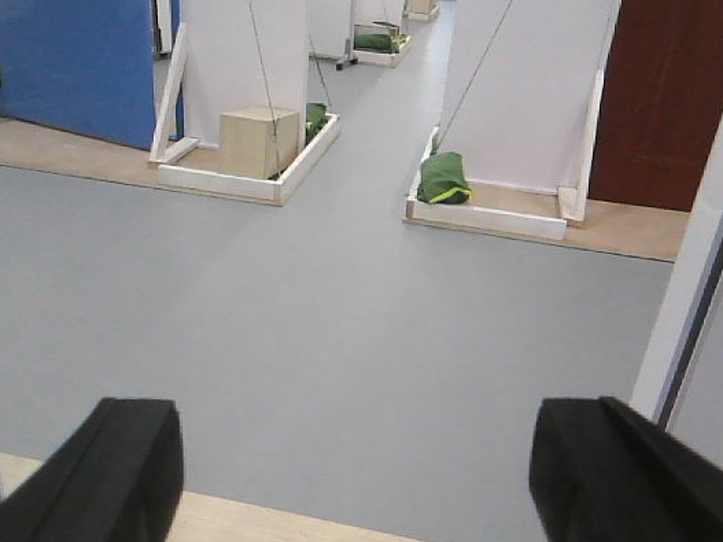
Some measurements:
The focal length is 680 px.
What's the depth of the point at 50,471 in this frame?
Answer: 0.3 feet
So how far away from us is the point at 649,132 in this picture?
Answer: 9.9 feet
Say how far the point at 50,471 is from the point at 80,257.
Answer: 7.8 feet
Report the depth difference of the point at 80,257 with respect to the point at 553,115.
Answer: -2.4 feet
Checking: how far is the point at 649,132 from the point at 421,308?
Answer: 5.0 feet
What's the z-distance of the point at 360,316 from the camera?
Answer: 6.9 feet
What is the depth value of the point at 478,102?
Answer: 10.1 feet
